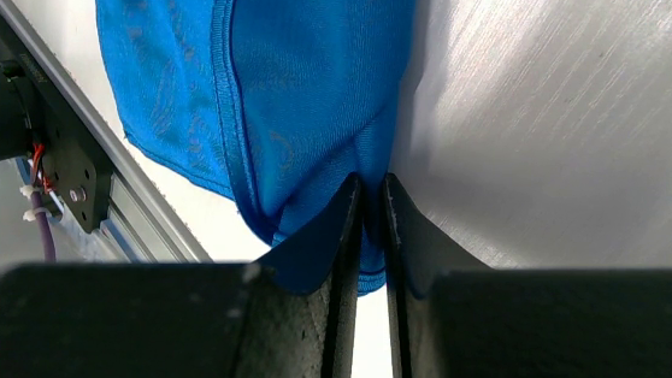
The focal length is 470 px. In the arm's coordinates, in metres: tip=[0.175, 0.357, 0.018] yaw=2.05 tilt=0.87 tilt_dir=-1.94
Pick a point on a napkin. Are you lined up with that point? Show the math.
Napkin: at (294, 21)
Where the gripper would land if lowered vertically: (382, 179)
Gap right in the image ≈ -0.022 m
Gap up in the image ≈ 0.050 m
Image right, in the arm's axes = (cos(yaw), sin(yaw)) = (cos(2.05), sin(2.05)) = (-0.461, 0.887)
Image up, in the arm's axes = (-sin(yaw), cos(yaw)) = (-0.887, -0.461)
Move = gap right × image right + gap up × image up = -0.022 × (-0.461, 0.887) + 0.050 × (-0.887, -0.461) = (-0.034, -0.043) m
Goal = tip + move = (0.175, 0.357) + (-0.034, -0.043) = (0.141, 0.314) m
Length of the move = √((-0.034)² + (-0.043)²) = 0.055 m
Lined up (within 0.02 m)? 0.055 ≥ 0.02, so no
